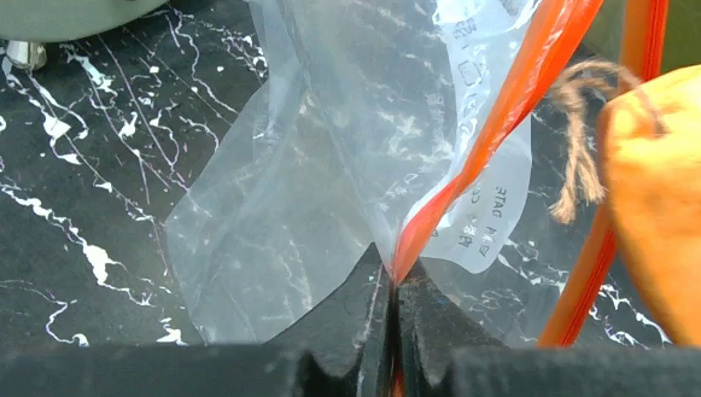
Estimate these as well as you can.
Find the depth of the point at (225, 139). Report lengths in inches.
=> Somewhere near 15.2 inches.
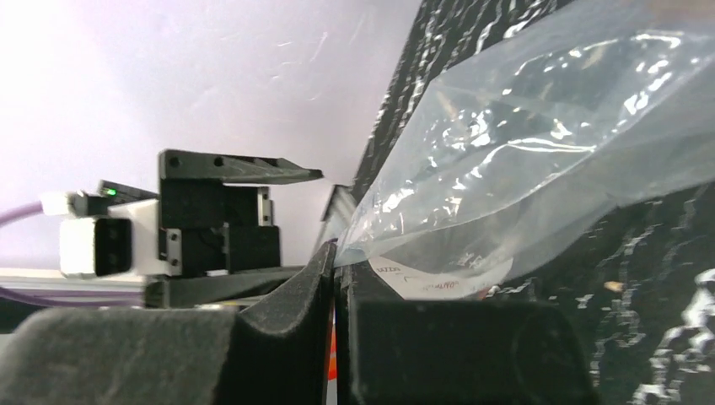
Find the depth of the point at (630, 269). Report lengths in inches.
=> Somewhere near 12.3 inches.
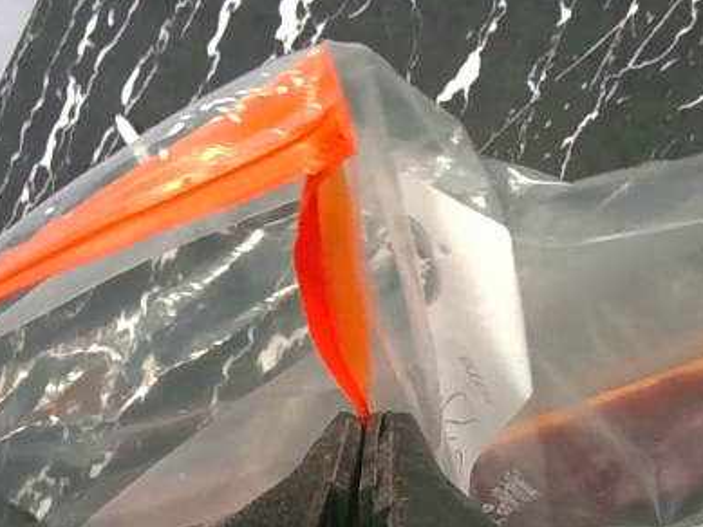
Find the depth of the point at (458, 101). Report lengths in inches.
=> Somewhere near 14.7 inches.
